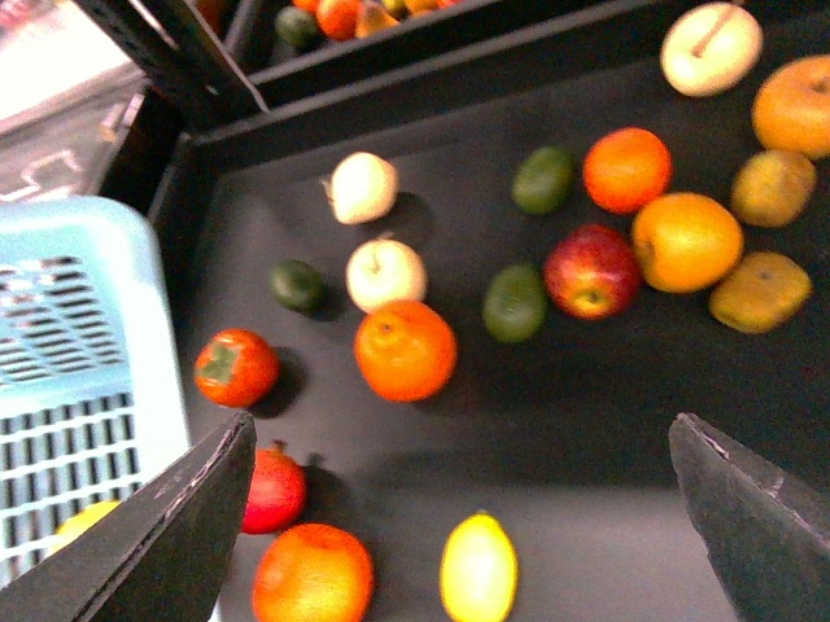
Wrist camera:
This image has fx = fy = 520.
Q1. To slide the red apple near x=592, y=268 away from the centre of the photo, which side of it should I push, left or right?
A) right
B) left
A1. B

Q2. To crop the lemon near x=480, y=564 out of the photo while keeping the red apple, which edge should you trim from: top or bottom?
A) bottom
B) top
A2. A

Q3. If the red apple were moved farther out on its current side of the gripper, which way would it go in the image, right or left?
A) right
B) left
A3. A

